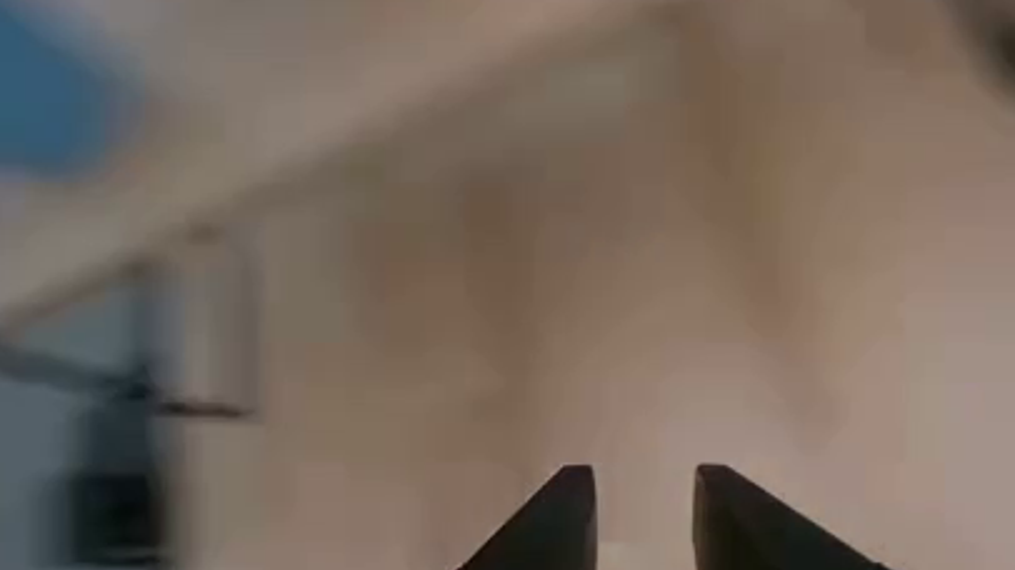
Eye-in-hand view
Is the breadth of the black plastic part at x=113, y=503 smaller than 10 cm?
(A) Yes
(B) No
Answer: A
